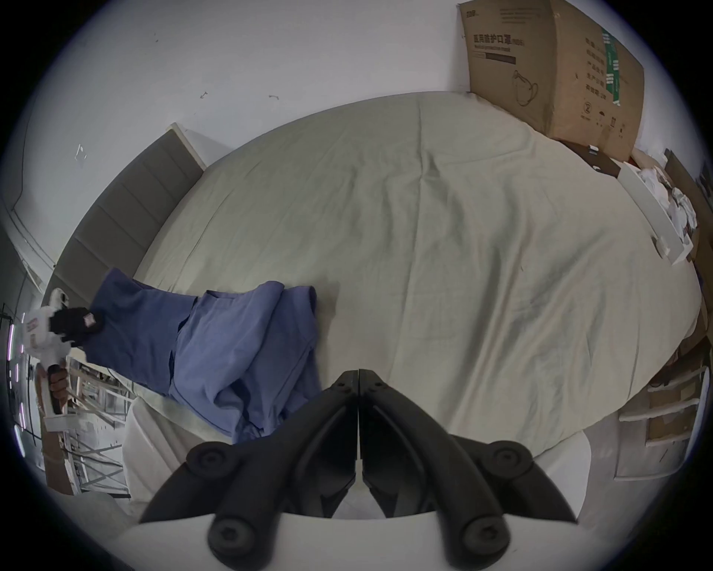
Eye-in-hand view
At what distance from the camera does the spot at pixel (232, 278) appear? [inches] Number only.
11.6

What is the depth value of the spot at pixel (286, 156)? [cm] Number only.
50.0

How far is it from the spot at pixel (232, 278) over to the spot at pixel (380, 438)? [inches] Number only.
12.4

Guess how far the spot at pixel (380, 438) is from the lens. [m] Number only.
0.065

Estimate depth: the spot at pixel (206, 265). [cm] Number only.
33.7

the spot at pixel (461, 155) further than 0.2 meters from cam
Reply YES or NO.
YES

